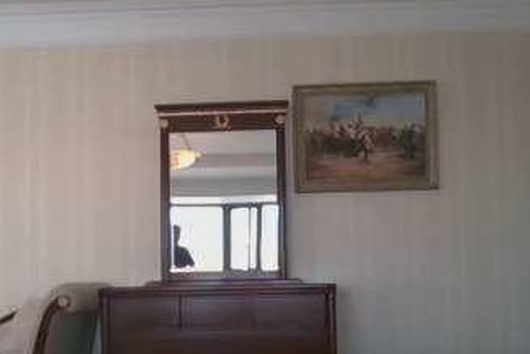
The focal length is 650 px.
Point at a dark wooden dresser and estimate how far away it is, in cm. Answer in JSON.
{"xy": [223, 333], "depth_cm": 310.3}
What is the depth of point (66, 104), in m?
3.638
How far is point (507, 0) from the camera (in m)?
3.562
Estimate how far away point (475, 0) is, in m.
3.568
